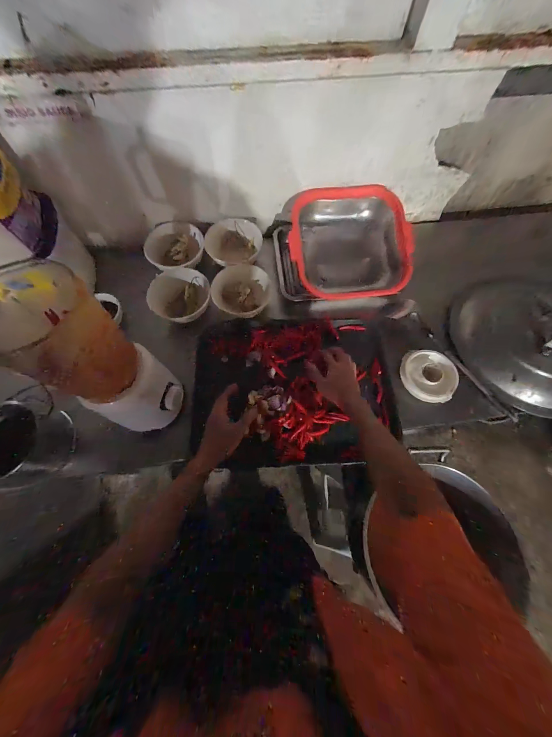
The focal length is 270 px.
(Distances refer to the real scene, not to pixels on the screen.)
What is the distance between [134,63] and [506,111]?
831 millimetres

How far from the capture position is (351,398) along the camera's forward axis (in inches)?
22.98

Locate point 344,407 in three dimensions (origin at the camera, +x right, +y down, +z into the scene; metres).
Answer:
(0.150, 0.086, 0.582)

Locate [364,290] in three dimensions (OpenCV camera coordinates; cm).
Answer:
(23.9, -21.0, 72.2)

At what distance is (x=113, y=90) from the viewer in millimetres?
497

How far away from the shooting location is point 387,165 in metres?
0.666

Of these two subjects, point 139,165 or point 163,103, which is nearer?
point 163,103

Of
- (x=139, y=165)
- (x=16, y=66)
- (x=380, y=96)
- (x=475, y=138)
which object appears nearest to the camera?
(x=16, y=66)

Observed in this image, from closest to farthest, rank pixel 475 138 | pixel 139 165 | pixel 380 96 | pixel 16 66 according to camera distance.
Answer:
pixel 16 66 → pixel 380 96 → pixel 139 165 → pixel 475 138

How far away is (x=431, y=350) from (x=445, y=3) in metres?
0.619

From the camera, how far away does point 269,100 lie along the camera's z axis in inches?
21.49

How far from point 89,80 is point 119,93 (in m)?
0.046

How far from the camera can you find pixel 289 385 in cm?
60.6

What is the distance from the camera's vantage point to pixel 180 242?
73.7cm

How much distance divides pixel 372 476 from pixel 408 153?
0.762 m

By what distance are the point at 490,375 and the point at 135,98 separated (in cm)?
95.7

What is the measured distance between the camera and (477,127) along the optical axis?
2.216 feet

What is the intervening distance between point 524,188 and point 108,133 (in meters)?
1.130

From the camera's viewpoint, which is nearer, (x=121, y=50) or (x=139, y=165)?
(x=121, y=50)

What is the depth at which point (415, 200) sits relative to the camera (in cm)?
77.2

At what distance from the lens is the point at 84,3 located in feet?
1.380

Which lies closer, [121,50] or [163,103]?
[121,50]

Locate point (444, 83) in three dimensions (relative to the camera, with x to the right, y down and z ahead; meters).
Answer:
(0.345, -0.582, 0.544)
